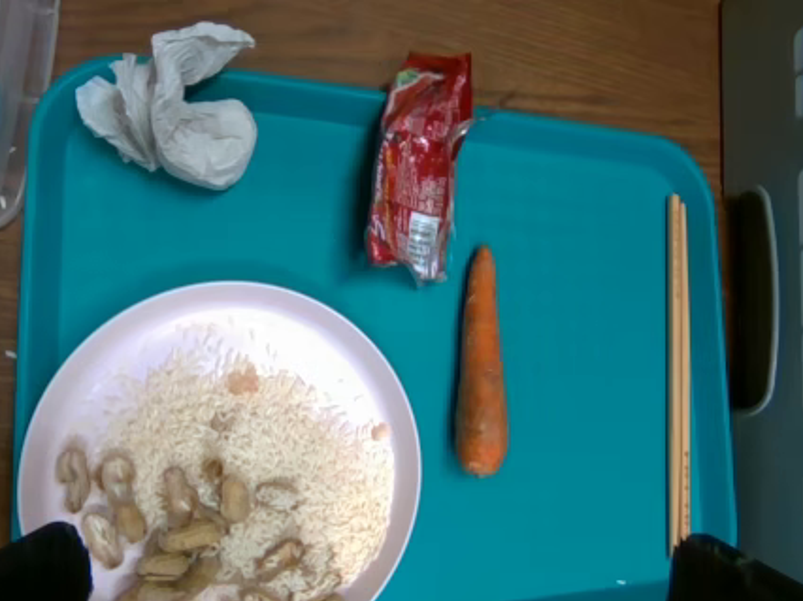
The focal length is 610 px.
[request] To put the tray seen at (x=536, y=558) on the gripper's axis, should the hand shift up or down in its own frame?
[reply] Down.
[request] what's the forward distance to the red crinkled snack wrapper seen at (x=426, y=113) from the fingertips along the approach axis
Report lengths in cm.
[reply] 28.8 centimetres.
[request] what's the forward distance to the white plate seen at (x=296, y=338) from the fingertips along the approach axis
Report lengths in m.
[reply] 0.212 metres.
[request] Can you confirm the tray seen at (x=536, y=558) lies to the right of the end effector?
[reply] Yes.
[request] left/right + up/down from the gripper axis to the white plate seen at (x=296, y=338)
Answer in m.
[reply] Left by 0.043 metres / down by 0.065 metres.
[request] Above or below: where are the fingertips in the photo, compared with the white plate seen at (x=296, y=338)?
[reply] Below.
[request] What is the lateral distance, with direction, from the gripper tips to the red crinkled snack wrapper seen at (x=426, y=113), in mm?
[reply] Right by 26 millimetres.
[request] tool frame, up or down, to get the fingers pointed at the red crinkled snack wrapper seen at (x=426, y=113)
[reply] Up.
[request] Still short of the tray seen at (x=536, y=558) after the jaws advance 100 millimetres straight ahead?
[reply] Yes.
